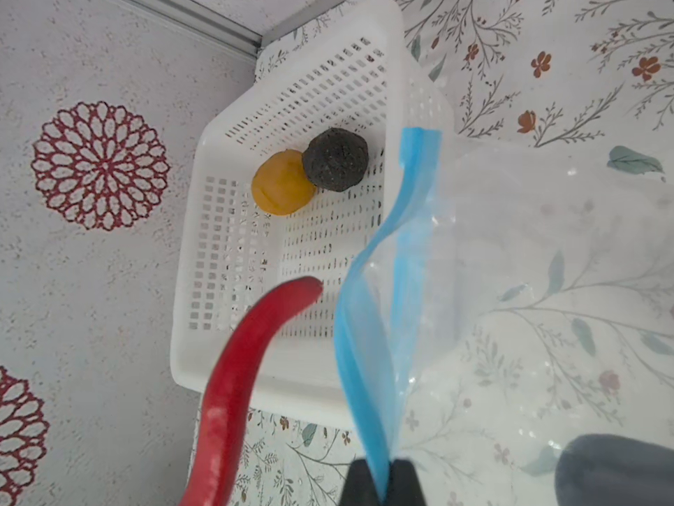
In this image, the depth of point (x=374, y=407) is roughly 0.099 meters.
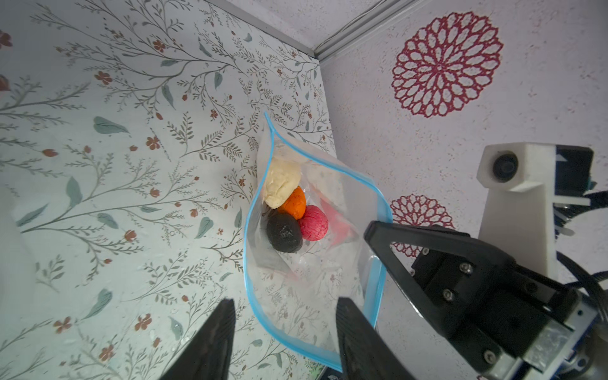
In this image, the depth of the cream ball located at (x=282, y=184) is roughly 0.349 meters.
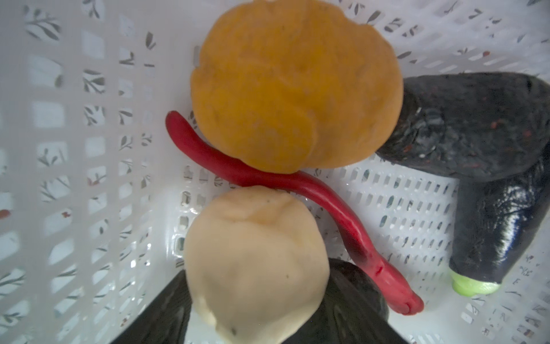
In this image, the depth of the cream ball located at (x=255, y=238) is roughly 0.077 meters.
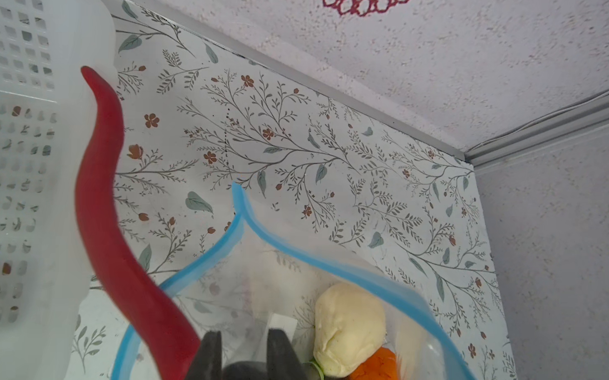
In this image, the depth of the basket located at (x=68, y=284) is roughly 0.124 meters.
